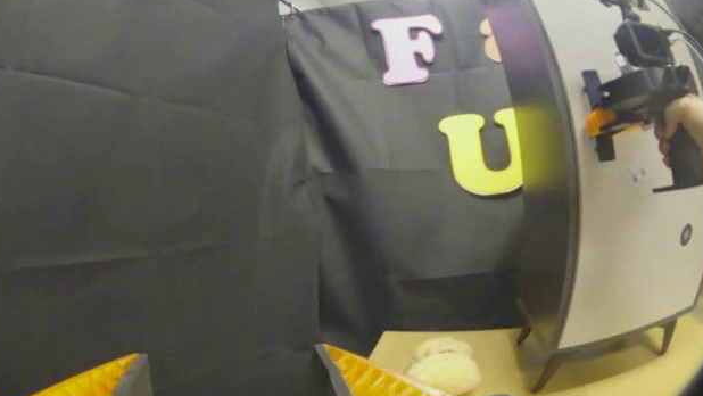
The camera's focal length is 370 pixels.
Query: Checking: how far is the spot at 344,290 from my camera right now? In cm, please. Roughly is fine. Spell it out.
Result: one hundred forty-three centimetres
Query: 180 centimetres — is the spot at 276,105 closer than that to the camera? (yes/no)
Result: yes
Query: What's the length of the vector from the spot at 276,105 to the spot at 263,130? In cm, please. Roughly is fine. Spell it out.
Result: eighteen centimetres
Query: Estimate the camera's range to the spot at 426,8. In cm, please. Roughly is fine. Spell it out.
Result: one hundred forty-nine centimetres
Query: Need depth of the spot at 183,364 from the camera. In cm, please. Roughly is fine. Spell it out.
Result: eighty-one centimetres
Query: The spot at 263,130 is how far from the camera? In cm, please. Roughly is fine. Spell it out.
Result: one hundred twenty-six centimetres
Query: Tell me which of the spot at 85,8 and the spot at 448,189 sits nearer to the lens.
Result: the spot at 85,8
